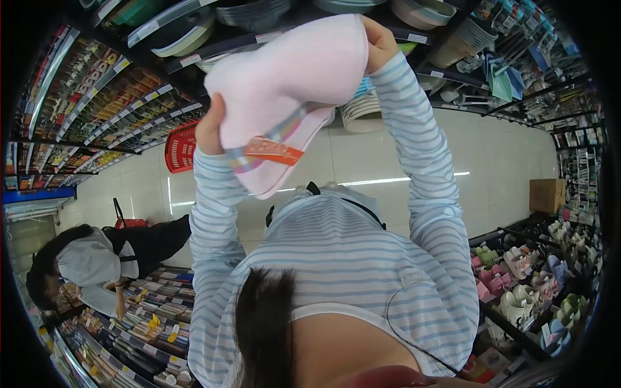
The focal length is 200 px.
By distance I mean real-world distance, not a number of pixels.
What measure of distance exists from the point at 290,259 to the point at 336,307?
0.285ft

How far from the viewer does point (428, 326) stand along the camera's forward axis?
14.5 cm

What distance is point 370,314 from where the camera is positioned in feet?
0.540

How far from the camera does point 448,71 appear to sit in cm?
77.2

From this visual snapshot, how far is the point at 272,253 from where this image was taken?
10.03 inches

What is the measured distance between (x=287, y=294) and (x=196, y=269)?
200mm

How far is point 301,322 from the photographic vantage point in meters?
0.165

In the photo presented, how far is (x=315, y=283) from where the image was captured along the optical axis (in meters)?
0.203

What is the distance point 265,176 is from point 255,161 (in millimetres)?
28

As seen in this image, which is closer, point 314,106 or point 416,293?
point 416,293

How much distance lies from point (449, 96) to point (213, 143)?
1635mm

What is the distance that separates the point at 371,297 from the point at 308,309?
0.067 meters

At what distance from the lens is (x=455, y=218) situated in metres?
0.249

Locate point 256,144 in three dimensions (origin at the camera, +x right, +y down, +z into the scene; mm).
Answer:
(-54, -51, 192)

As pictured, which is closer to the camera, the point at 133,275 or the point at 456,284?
the point at 456,284

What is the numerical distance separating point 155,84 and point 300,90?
951mm

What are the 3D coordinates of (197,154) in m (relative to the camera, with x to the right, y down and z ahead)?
(-0.141, -0.053, 0.222)

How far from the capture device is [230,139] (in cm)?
19.3

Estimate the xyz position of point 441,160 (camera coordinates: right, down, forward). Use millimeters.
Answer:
(199, -54, 252)

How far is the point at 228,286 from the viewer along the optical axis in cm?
24.5
